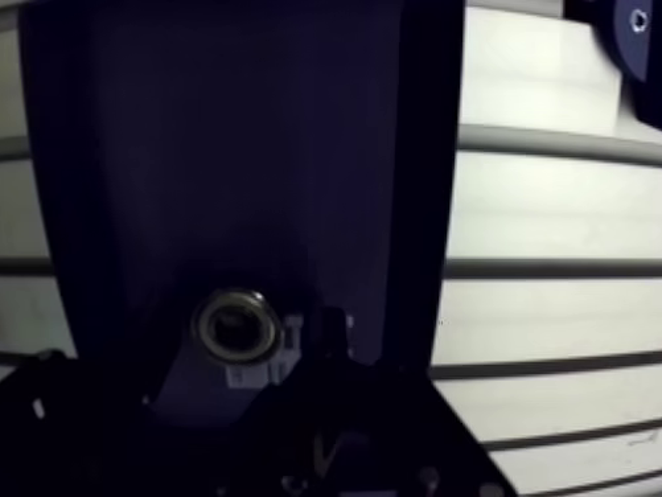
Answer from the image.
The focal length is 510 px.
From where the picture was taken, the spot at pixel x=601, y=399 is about 22.0 centimetres away.
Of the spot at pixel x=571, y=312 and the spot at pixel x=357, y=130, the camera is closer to the spot at pixel x=357, y=130.
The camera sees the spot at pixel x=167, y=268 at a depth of 17.7 centimetres.
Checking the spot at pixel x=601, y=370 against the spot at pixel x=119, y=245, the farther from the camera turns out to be the spot at pixel x=601, y=370.
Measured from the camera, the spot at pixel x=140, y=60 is 14.6 centimetres away.
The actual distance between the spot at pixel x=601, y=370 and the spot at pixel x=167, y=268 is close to 19.9 centimetres.
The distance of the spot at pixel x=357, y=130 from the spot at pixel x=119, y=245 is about 9.3 centimetres.
